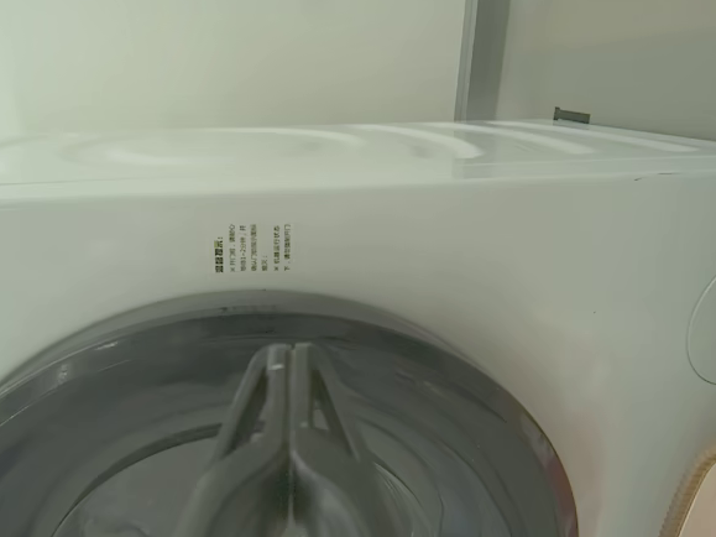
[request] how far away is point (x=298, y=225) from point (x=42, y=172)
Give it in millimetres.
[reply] about 184 mm
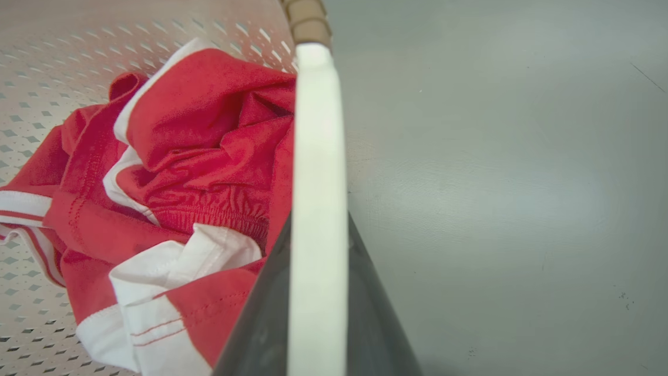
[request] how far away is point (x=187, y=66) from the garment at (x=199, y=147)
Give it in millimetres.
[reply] about 44 mm
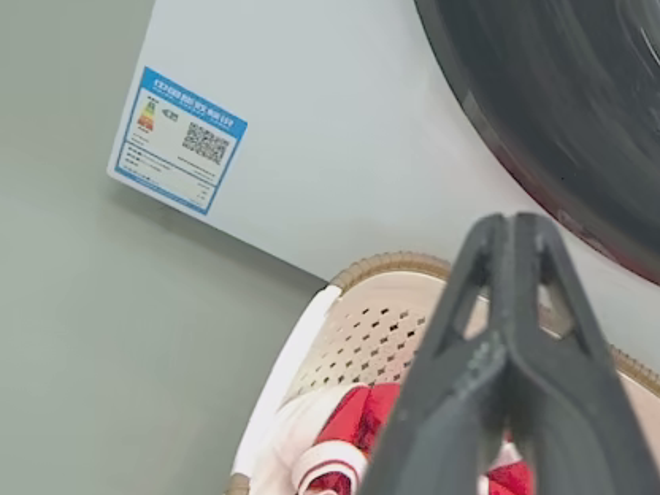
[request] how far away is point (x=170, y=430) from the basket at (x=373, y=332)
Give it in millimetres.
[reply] about 143 mm
